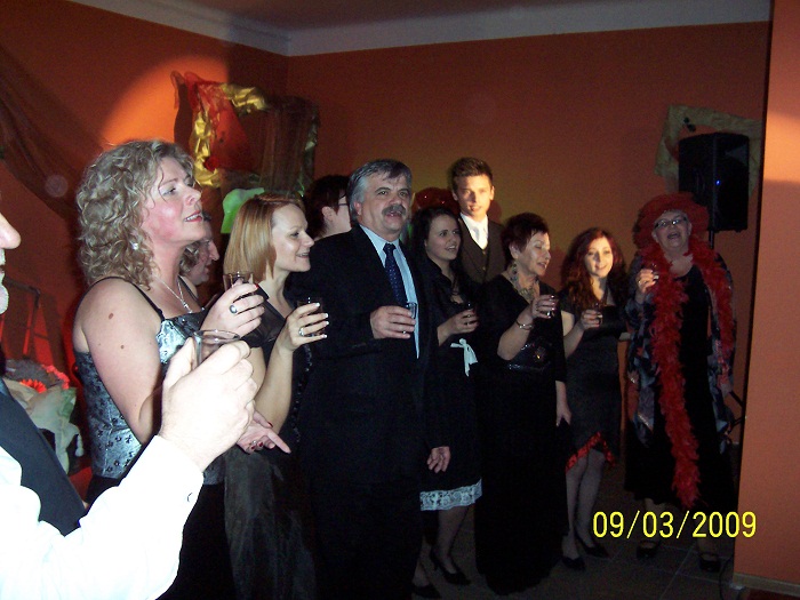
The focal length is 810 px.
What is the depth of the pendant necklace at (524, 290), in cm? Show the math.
Edge pixels: (509, 266), (535, 296)
Physical size across the line of sight ≈ 16.5 cm
Apparent size = √((535 - 509)² + (296 - 266)²) = 40 px
Distance = focal length × physical size / apparent size = 810 × 16.5 / 40 = 334.1 cm
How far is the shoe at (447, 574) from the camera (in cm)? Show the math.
Edge pixels: (430, 551), (465, 586)
Physical size across the line of sight ≈ 22.0 cm
Apparent size = √((465 - 430)² + (586 - 551)²) = 49 px
Distance = focal length × physical size / apparent size = 810 × 22.0 / 49 = 363.7 cm
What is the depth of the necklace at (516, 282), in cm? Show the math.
Edge pixels: (509, 266), (535, 296)
Physical size across the line of sight ≈ 16.5 cm
Apparent size = √((535 - 509)² + (296 - 266)²) = 40 px
Distance = focal length × physical size / apparent size = 810 × 16.5 / 40 = 334.1 cm
